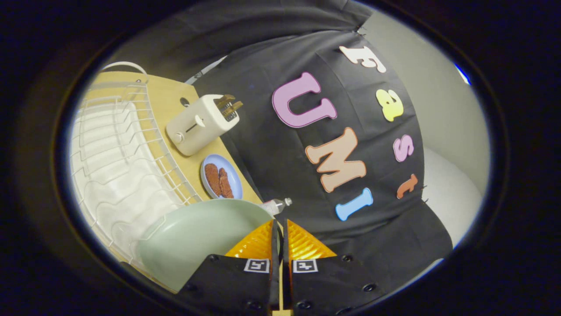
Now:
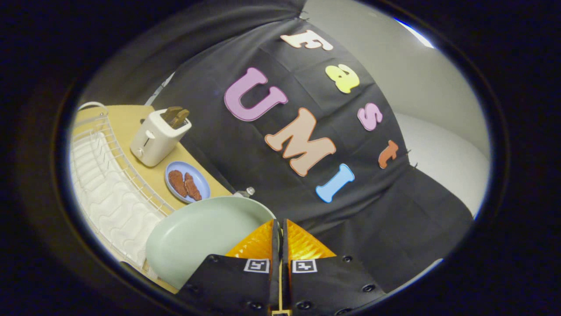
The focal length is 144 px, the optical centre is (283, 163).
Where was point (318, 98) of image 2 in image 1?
[364, 120]
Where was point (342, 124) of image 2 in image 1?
[378, 150]
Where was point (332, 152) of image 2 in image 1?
[362, 176]
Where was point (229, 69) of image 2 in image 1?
[286, 68]
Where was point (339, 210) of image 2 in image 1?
[349, 229]
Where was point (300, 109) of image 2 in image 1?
[346, 129]
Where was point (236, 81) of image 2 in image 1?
[288, 83]
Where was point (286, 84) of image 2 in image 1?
[338, 98]
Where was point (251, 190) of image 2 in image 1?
[289, 201]
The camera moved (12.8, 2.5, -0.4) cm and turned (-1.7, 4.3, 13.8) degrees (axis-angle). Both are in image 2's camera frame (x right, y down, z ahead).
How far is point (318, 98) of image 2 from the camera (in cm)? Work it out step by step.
Same point in image 1: (364, 120)
Lens distortion: too large to triangulate
Depth ≈ 71.7 cm
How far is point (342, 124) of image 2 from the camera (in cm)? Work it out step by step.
Same point in image 1: (378, 150)
Lens distortion: too large to triangulate
Depth ≈ 78.1 cm
